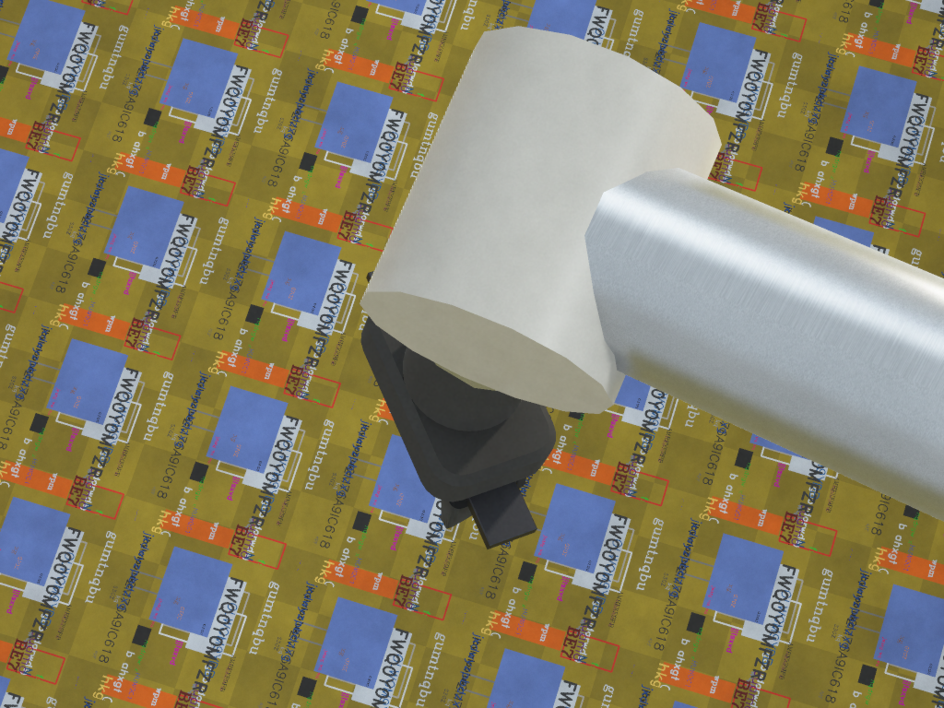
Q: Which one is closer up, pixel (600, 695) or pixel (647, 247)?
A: Pixel (647, 247).
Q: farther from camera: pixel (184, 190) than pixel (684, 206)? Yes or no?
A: Yes.
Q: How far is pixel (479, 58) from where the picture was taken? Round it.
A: 82 cm.
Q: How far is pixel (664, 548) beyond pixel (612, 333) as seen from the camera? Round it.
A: 125 cm.
